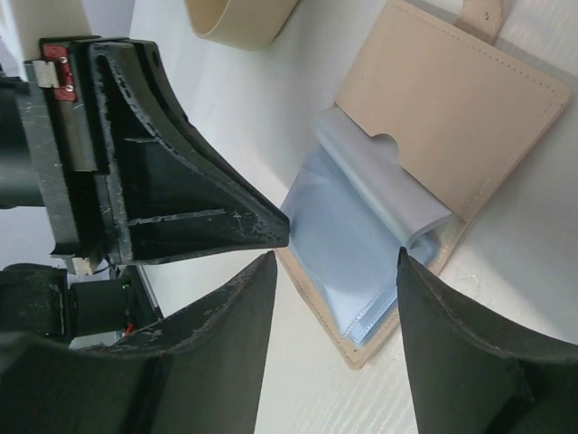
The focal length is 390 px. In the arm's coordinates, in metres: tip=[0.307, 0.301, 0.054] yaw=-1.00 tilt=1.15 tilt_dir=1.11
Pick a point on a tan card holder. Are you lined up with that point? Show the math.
Tan card holder: pixel (436, 90)
Going straight down, the gripper lands at: (390, 256)
Gap right in the picture ≈ 0.015 m
Gap up in the picture ≈ 0.072 m
Picture right, in the arm's axes = (cos(yaw), sin(yaw)) = (cos(-1.00), sin(-1.00)) = (0.540, -0.841)
Picture up, in the arm's axes = (-sin(yaw), cos(yaw)) = (0.841, 0.540)
Move = gap right × picture right + gap up × picture up = 0.015 × (0.540, -0.841) + 0.072 × (0.841, 0.540) = (0.069, 0.026) m
Goal = tip + move = (0.307, 0.301) + (0.069, 0.026) = (0.376, 0.327) m
Length of the move = √(0.069² + 0.026²) = 0.074 m
Lined up (within 0.02 m)? 0.074 ≥ 0.02, so no
